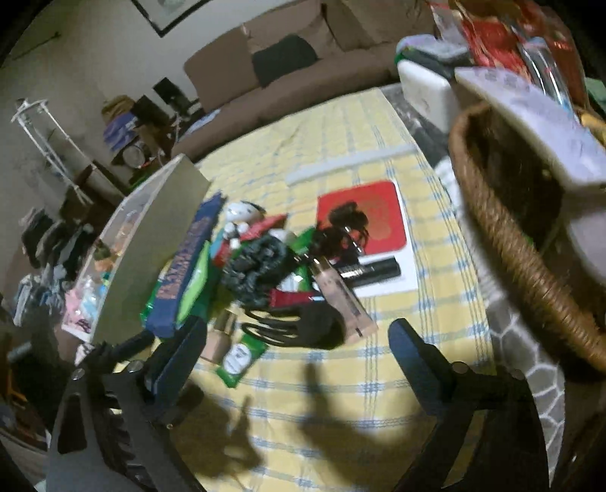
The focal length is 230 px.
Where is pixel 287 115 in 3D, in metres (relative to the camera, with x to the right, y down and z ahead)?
(-0.047, -0.619, 0.936)

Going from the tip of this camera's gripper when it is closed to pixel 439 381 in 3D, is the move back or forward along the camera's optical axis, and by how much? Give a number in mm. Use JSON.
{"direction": "back", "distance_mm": 69}

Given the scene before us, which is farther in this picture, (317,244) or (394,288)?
(317,244)

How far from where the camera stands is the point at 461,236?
0.580ft

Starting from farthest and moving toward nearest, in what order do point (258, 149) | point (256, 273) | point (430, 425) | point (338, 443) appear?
point (258, 149) > point (256, 273) > point (338, 443) > point (430, 425)

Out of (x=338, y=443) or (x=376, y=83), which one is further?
(x=376, y=83)

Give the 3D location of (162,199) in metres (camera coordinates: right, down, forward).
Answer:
(-0.241, -0.091, 0.359)

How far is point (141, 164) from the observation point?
5.170 feet

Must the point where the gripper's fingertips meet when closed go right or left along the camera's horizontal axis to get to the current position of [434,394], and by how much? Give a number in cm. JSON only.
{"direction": "right", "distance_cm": 4.7}

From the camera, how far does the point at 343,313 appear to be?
17.7 cm

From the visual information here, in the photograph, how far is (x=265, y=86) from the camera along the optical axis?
113.5 cm

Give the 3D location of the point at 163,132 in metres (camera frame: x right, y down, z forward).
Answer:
(-0.819, -0.719, 1.112)

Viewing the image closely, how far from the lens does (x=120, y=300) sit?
249mm

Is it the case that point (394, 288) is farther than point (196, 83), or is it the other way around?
point (196, 83)

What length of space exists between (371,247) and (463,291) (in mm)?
98

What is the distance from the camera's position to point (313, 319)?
17.5 cm

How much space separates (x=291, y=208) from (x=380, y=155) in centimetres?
14.2

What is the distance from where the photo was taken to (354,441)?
0.12 meters

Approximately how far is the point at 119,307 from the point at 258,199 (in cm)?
26.8

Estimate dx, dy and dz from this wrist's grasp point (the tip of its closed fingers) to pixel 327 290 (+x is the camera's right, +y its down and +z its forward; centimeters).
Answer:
(2.2, -0.5, 5.4)

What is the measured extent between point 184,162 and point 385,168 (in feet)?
1.28

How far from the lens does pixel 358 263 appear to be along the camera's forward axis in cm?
21.3

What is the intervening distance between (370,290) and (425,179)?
149 millimetres

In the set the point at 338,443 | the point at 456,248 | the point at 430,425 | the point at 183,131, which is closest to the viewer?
the point at 430,425

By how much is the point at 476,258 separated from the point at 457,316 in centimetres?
5.3

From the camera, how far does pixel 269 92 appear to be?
97.3 cm

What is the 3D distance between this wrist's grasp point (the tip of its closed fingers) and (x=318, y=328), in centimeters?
4.6
